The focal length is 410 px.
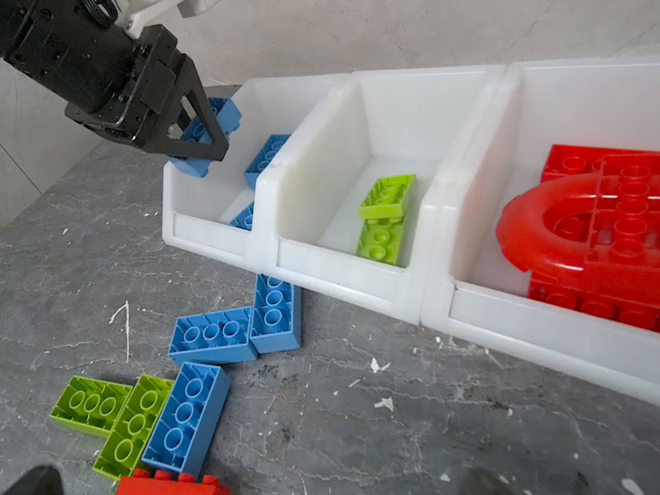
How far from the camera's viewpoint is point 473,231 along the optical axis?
10.62 inches

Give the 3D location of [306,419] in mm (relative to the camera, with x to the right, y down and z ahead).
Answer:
(-17, 100, 253)

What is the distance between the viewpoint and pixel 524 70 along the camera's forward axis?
300 millimetres

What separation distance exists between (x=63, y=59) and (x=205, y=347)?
7.76 inches

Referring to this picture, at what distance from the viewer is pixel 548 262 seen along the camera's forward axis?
244mm

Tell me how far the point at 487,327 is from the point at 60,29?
0.916ft

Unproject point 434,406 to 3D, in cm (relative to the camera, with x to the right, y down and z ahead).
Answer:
(5.7, 8.5, 24.4)

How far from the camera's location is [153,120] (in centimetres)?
25.1

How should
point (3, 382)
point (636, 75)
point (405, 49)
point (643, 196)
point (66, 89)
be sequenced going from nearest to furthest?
point (66, 89) → point (643, 196) → point (636, 75) → point (3, 382) → point (405, 49)

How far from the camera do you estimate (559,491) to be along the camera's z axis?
21.0 cm

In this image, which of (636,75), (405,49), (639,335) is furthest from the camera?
(405,49)

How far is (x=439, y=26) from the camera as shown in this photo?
48.2 centimetres

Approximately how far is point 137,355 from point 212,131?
0.182 meters

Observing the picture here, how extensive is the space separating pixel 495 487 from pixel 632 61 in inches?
11.11

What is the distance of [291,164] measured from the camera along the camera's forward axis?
298 millimetres

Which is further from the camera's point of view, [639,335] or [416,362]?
[416,362]

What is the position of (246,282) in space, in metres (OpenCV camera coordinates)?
(-0.074, 0.029, 0.342)

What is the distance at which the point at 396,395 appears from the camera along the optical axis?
0.253 meters

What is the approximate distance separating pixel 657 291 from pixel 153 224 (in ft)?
1.366

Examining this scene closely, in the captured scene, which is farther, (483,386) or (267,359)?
(267,359)

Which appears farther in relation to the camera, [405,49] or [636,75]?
[405,49]

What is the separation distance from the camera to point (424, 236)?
23.9cm

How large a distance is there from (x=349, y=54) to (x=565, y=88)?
0.317 meters
